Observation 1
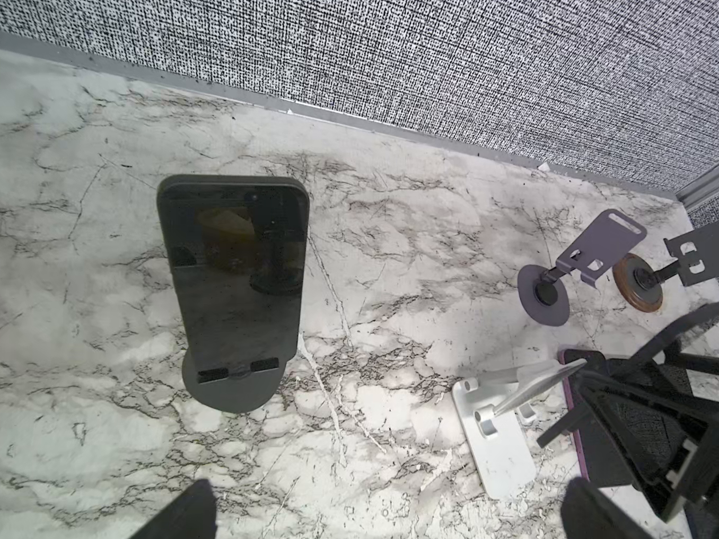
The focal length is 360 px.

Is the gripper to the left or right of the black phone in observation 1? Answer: Right
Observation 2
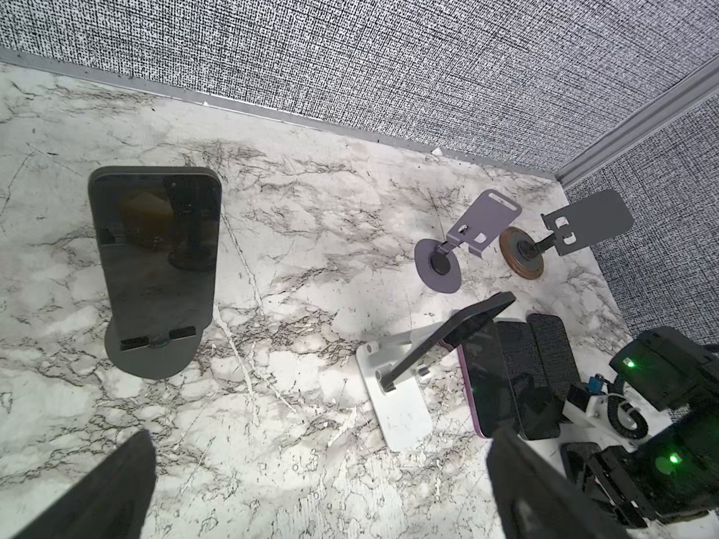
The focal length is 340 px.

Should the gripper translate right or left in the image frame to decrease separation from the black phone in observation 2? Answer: Left
